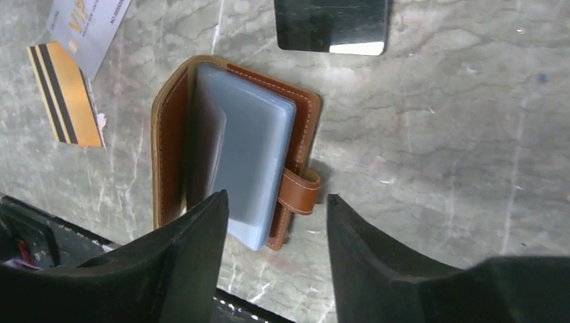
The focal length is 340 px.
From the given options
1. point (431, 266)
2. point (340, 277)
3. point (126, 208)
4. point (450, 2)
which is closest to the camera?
point (431, 266)

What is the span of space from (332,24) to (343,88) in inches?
1.15

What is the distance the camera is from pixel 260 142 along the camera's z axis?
0.176 metres

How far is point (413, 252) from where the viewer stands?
0.084m

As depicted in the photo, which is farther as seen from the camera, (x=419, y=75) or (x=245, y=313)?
(x=245, y=313)

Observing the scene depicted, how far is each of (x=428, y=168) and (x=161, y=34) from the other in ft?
0.565

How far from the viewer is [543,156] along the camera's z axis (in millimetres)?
131

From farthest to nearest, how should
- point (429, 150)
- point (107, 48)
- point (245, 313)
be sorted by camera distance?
point (245, 313)
point (107, 48)
point (429, 150)

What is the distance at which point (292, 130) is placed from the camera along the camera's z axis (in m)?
0.171

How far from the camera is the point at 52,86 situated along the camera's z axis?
29.0 centimetres

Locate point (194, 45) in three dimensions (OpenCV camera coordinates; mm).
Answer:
(-53, -68, 199)

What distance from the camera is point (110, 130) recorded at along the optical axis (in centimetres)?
27.4

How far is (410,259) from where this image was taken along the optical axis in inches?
2.99

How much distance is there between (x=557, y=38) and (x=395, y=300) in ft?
0.397

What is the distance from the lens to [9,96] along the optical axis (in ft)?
1.122

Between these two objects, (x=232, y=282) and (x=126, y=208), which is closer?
(x=232, y=282)

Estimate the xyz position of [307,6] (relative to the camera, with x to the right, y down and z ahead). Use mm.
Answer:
(10, -71, 154)

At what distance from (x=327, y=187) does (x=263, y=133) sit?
4.6 centimetres

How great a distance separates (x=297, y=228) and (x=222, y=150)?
0.218ft

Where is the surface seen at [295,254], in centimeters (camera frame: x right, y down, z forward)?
(0.6, 5.9, 21.8)

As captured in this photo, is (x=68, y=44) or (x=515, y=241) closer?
(x=515, y=241)

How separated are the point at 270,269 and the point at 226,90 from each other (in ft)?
0.416

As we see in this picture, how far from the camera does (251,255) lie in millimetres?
240
